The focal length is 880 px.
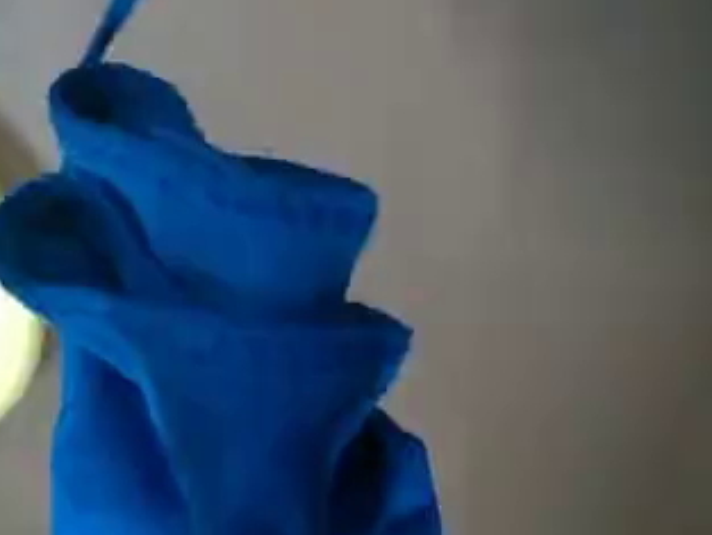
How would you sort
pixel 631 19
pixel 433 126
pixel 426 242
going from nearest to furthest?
pixel 631 19
pixel 433 126
pixel 426 242

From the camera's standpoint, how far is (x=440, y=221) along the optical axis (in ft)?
1.12

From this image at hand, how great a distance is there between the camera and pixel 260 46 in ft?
1.00

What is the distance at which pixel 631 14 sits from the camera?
0.30m

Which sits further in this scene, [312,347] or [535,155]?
[535,155]

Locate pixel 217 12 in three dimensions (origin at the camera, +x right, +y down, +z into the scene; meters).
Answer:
(-0.048, -0.088, 0.300)

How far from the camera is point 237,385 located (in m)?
0.12

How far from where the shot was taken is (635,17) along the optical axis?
29.8 centimetres

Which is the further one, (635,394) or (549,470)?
(549,470)

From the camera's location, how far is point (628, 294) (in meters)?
0.36

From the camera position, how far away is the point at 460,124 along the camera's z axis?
0.32 m

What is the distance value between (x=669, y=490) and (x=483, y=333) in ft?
0.41

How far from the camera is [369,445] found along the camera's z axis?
140mm

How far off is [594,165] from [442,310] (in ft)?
0.28

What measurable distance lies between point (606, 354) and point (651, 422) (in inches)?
1.76

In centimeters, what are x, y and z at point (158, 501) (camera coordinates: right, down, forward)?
(-3.1, 3.7, 13.7)
